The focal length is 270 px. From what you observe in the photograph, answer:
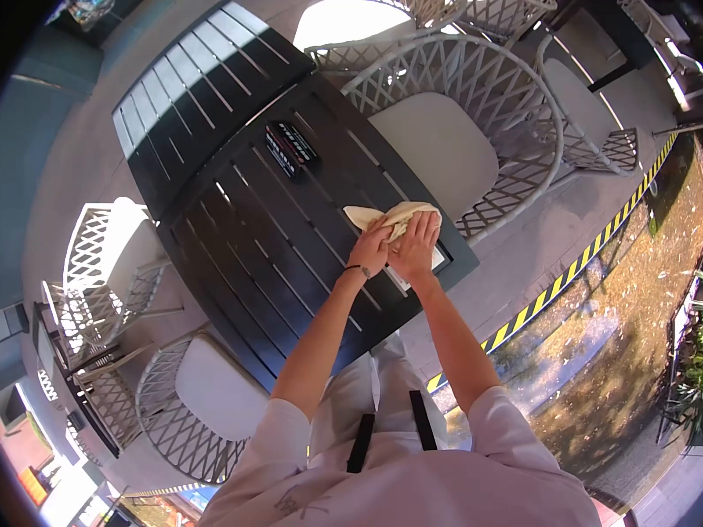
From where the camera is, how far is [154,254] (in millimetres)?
1049

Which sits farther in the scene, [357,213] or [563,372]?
[563,372]

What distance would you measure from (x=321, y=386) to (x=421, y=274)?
27.7 centimetres

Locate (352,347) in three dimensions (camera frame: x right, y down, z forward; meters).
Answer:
(0.000, 0.207, 0.641)

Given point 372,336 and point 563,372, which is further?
point 563,372

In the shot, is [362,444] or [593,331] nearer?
[362,444]

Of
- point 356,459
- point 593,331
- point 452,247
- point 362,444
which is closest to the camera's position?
point 356,459

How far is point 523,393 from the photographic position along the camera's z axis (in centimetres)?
146.0

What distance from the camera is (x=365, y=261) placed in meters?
0.489

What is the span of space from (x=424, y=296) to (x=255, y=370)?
0.540 metres

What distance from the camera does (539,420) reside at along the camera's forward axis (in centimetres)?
146.3

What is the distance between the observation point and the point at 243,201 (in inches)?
25.08

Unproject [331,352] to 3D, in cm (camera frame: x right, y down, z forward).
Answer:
(-3.3, 13.7, 39.9)

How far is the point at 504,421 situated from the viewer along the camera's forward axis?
25.4cm

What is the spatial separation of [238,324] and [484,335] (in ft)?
4.102

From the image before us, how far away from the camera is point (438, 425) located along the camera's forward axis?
21.55 inches

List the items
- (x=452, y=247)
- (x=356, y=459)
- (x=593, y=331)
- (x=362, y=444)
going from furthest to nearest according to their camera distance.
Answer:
(x=593, y=331)
(x=452, y=247)
(x=362, y=444)
(x=356, y=459)

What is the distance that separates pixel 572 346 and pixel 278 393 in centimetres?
204.3

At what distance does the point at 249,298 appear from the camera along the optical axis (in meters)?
0.651

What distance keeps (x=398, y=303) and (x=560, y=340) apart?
64.05 inches

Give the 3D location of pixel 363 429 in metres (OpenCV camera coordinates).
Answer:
(0.019, 0.372, 0.520)

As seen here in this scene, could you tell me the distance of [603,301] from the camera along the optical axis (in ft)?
4.444

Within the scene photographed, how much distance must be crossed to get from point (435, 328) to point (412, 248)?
174 millimetres
